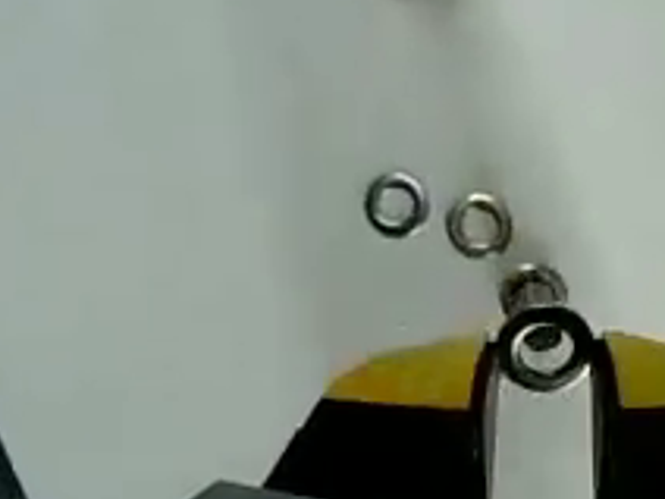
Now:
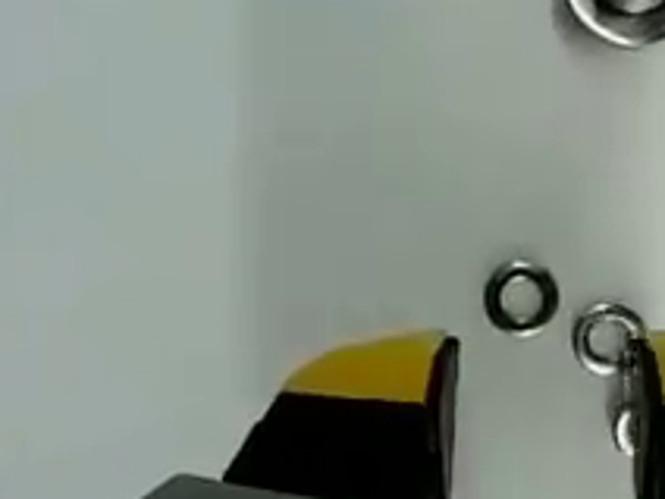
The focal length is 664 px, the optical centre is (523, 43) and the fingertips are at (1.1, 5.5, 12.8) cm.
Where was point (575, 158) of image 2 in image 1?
[423, 79]
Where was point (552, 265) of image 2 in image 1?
[422, 175]
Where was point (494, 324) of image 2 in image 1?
[379, 234]
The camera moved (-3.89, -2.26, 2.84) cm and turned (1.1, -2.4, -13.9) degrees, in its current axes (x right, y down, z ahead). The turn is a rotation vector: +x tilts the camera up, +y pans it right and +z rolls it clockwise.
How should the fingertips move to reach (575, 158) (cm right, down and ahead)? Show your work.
In image 1: (423, 79)
Lens distortion: small
With the camera's turn undone = (423, 79) rotated by (-1.1, 2.4, 13.9) degrees = (444, 70)
Shift in x = 444 - 575 = -131 px
Pixels from centre = 444 - 523 = -79 px
Depth = (focal length · move right - pixels from centre · move ahead) / shift = (664 · (-3.89) - (-79) · 2.84) / (-131) = (-2582.96 - (-224.36)) / (-131) = -2358.6 / (-131) = 18.0 cm
Right of the camera = (x - centre x) · depth / focal length = (575 - 523) · 18.0 / 664 = 1.4 cm
Down from the camera = (y - centre y) · depth / focal length = (158 - 43) · 18.0 / 664 = 3.1 cm
From the fingertips = (right, down, depth) - fingertips = (1.4, 3.1, 18.0) - (1.1, 5.5, 12.8) = (0.3, -2.4, 5.2) cm
If I closed now, would that point be between the fingertips? no
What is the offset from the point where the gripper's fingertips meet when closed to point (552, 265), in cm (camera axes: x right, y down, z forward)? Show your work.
In image 1: (422, 175)
Lens distortion: small
With the camera's turn undone = (422, 175) rotated by (-1.1, 2.4, 13.9) degrees = (420, 163)
Shift in x = 420 - 552 = -132 px
Pixels from centre = 420 - 523 = -103 px
Depth = (focal length · move right - pixels from centre · move ahead) / shift = (664 · (-3.89) - (-103) · 2.84) / (-132) = (-2582.96 - (-292.52)) / (-132) = -2290.44 / (-132) = 17.4 cm
Right of the camera ≈ 0.8 cm
Down from the camera ≈ 6.0 cm
From the fingertips = (right, down, depth) - fingertips = (0.8, 6.0, 17.4) - (1.1, 5.5, 12.8) = (-0.3, 0.5, 4.6) cm
If I closed now, would that point be between the fingertips? no
